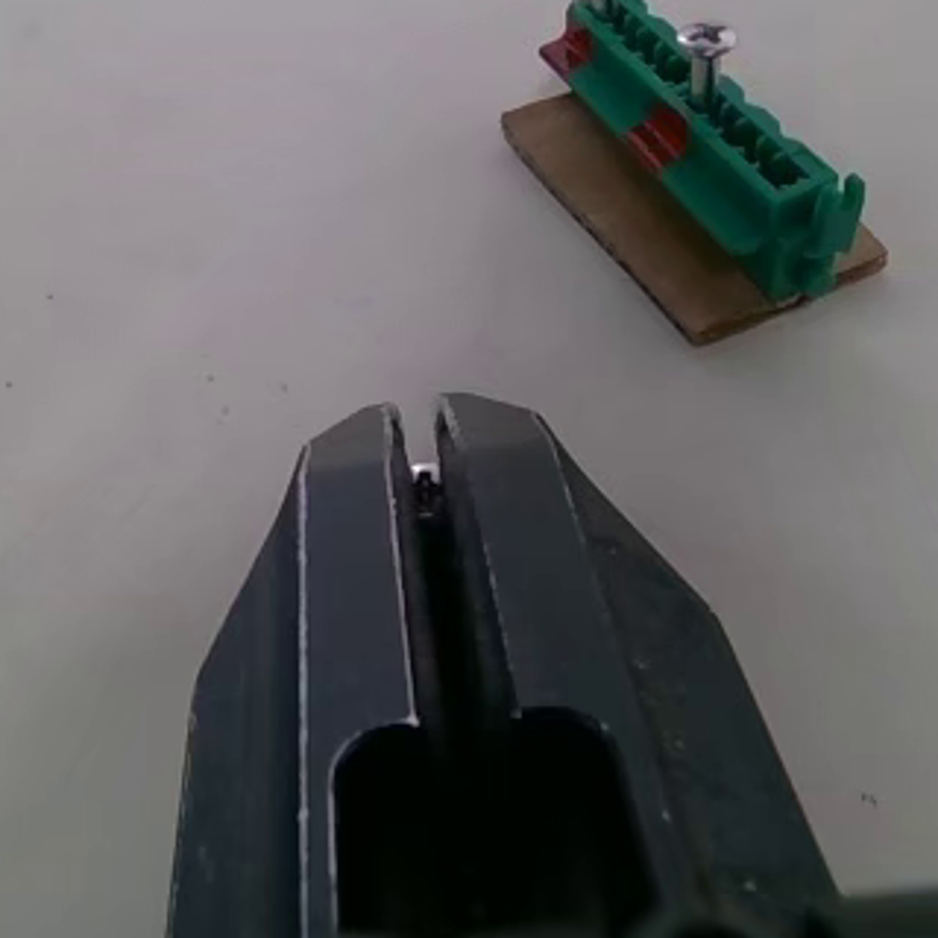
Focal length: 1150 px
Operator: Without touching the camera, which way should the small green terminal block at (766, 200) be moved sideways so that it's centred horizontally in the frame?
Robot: Left.
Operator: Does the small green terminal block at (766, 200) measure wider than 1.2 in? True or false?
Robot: False.
